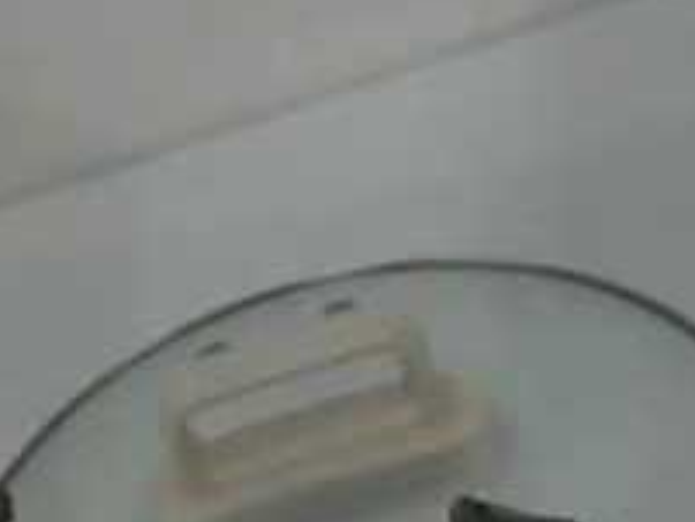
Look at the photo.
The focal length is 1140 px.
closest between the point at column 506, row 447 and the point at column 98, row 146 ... point at column 506, row 447
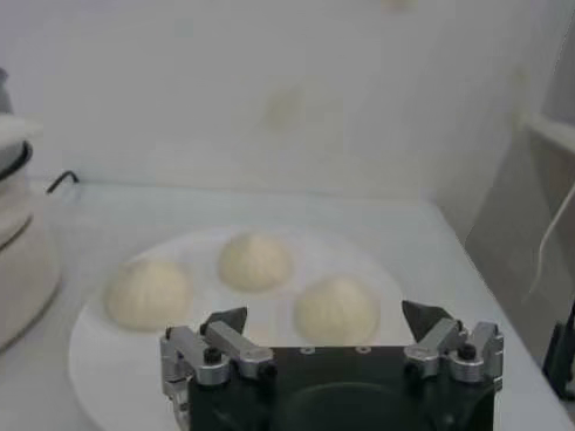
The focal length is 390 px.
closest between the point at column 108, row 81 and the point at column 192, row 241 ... point at column 192, row 241
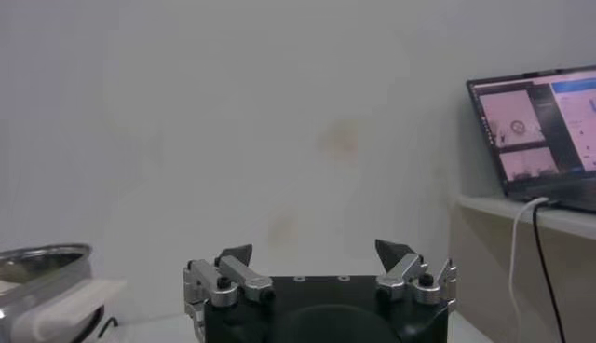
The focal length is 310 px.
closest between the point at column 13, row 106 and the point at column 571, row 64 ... point at column 13, row 106
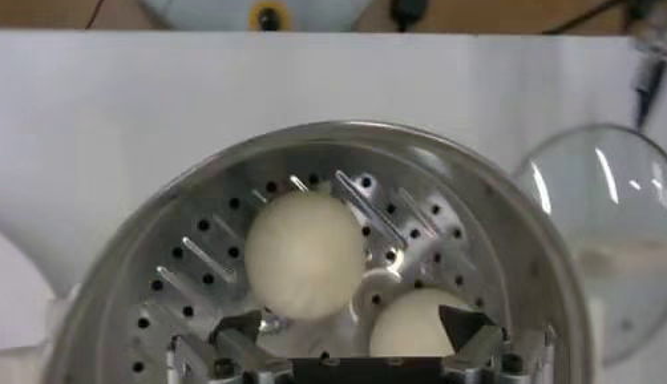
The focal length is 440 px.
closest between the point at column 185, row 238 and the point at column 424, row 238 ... point at column 185, row 238
